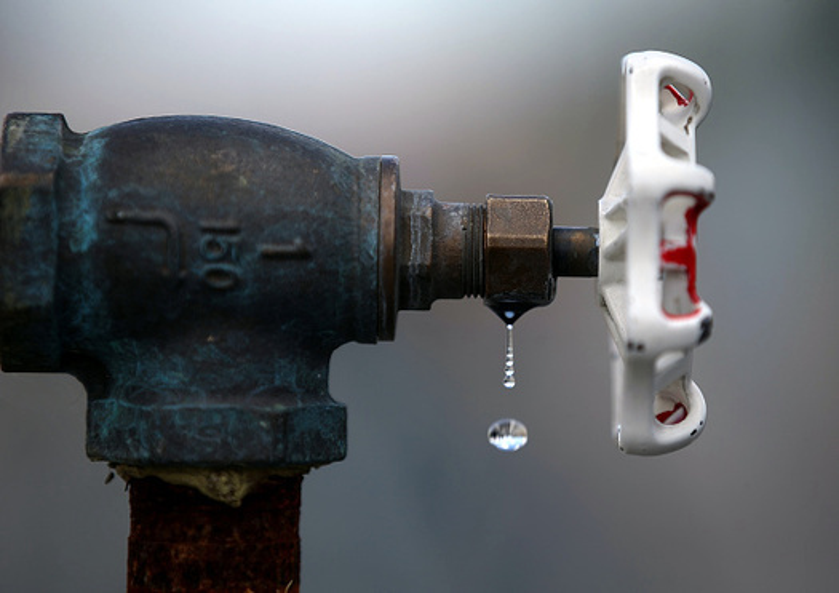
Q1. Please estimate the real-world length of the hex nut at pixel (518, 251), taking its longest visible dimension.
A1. Approximately 2.1 centimetres

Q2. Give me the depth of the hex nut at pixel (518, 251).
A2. Approximately 33.6 centimetres

